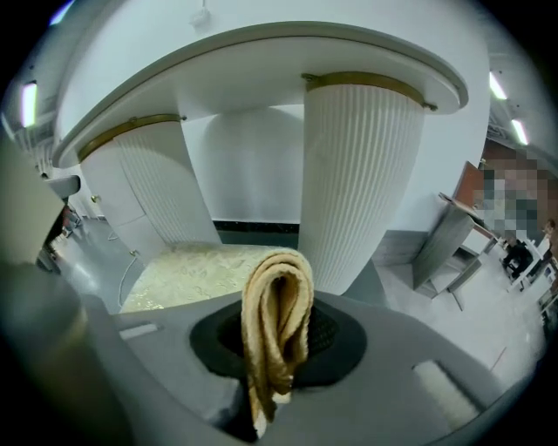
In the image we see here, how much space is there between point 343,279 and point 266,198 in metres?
0.568

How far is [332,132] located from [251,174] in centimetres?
54.8

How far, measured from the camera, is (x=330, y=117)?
181mm

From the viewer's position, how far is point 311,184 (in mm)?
300

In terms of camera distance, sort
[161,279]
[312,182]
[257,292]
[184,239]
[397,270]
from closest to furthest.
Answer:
1. [257,292]
2. [161,279]
3. [312,182]
4. [184,239]
5. [397,270]

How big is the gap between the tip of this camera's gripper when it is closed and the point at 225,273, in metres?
0.131

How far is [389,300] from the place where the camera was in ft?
2.325

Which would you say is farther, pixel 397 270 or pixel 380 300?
pixel 397 270

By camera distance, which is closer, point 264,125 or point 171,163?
point 171,163

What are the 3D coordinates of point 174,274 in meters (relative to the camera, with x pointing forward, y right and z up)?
(0.198, -0.192, -0.095)

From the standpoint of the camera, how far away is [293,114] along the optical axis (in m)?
0.477

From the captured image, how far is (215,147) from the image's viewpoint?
0.595 m

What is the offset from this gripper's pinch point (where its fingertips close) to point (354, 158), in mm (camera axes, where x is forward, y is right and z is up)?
(89, 138, 165)

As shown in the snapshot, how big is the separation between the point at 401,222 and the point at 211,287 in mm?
1127

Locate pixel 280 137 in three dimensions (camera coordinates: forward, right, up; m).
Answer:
(0.546, 0.009, 0.401)

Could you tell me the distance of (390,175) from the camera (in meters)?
0.189

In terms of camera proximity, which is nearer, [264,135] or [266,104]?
[266,104]

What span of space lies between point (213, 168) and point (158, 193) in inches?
17.08

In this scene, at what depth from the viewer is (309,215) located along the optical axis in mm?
358

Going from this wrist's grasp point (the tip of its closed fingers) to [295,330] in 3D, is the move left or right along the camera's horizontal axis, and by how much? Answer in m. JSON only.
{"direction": "right", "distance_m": 0.018}

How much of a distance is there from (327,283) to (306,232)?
22.1 cm

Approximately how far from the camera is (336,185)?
0.242m

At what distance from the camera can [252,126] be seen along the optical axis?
0.526 m

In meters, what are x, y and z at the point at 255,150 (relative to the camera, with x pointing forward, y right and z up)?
(0.595, -0.110, 0.362)

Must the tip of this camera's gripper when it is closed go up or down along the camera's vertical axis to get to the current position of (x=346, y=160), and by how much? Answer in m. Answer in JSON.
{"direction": "up", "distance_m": 0.164}

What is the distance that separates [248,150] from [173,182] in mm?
396

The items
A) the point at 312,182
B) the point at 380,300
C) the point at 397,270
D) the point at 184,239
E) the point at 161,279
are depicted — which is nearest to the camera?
the point at 161,279
